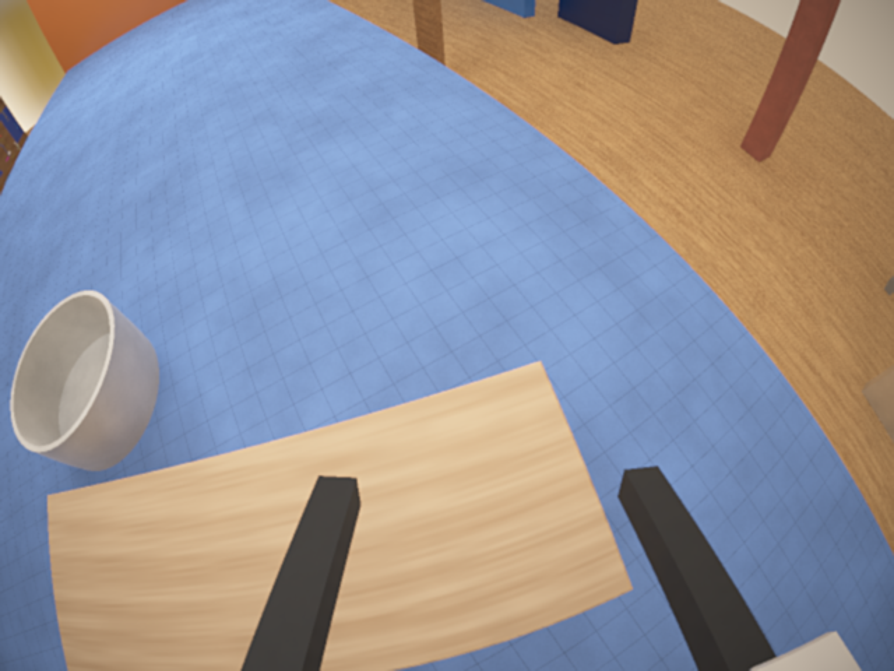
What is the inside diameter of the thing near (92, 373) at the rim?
Approx. 9.7 centimeters
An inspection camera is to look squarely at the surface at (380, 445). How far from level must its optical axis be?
Approx. 90 degrees
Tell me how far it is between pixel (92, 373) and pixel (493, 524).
Approx. 27.3 centimeters
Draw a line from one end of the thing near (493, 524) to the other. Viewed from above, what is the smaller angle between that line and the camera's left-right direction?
Approx. 17 degrees
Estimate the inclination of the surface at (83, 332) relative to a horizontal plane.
Approx. 87 degrees
